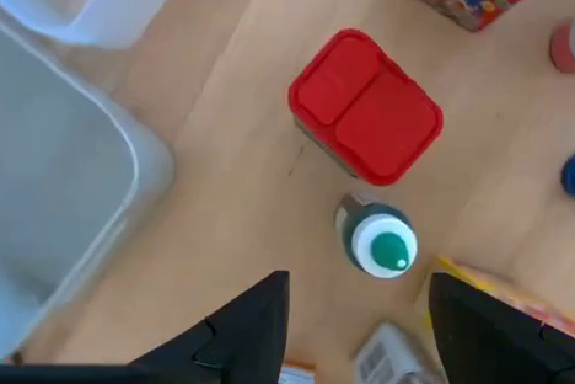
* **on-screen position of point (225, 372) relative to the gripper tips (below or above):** below
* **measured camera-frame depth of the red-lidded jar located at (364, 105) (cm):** 17.9
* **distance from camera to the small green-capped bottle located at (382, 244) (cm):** 17.0
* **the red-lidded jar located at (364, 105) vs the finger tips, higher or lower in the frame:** higher
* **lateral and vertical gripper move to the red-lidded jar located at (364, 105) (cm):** right: 0.9 / up: 4.3
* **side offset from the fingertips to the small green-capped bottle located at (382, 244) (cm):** right: 1.6
